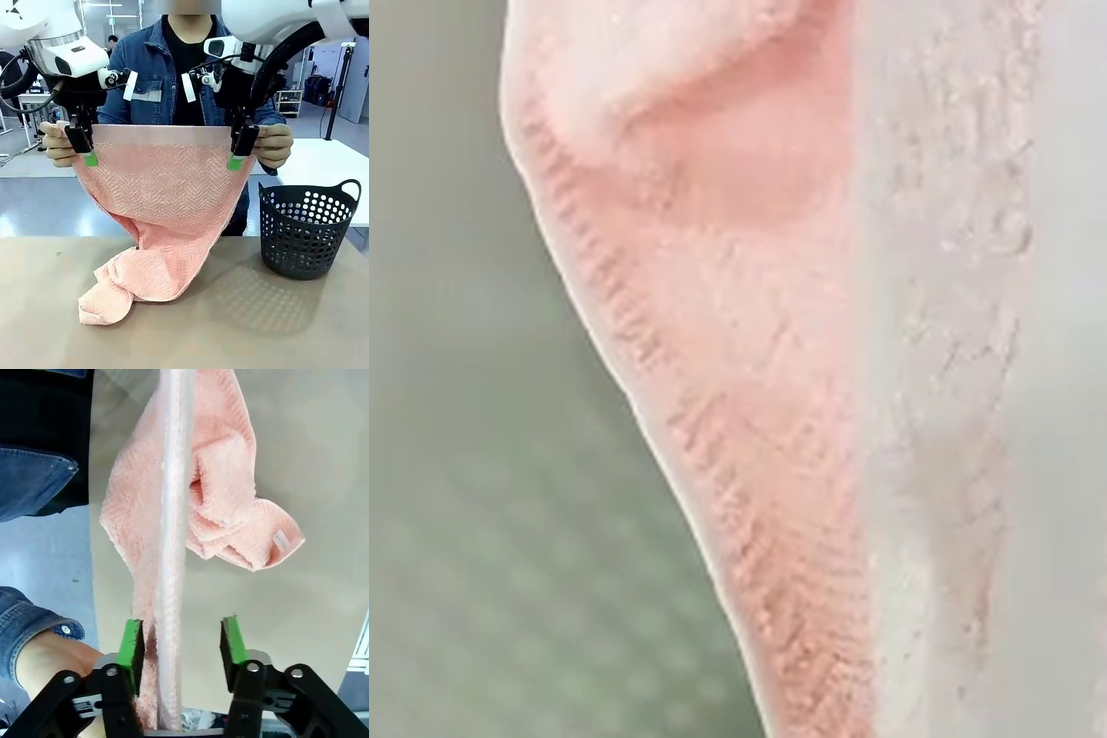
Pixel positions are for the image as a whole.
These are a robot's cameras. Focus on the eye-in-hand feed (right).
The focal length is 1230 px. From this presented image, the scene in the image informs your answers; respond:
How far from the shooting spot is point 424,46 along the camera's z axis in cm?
47.4

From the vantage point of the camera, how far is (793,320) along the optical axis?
0.431m

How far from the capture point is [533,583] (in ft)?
1.672

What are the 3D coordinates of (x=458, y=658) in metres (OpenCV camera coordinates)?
(-0.120, 0.122, 0.505)

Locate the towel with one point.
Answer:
(969, 415)

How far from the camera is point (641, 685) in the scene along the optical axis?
1.725ft

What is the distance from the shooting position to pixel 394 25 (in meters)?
0.471

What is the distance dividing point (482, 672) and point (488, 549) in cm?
5.5

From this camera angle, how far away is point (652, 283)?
435 mm

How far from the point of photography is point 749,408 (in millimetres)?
404

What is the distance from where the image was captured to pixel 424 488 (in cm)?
49.4

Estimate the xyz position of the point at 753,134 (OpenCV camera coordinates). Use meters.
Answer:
(0.006, -0.086, 0.443)
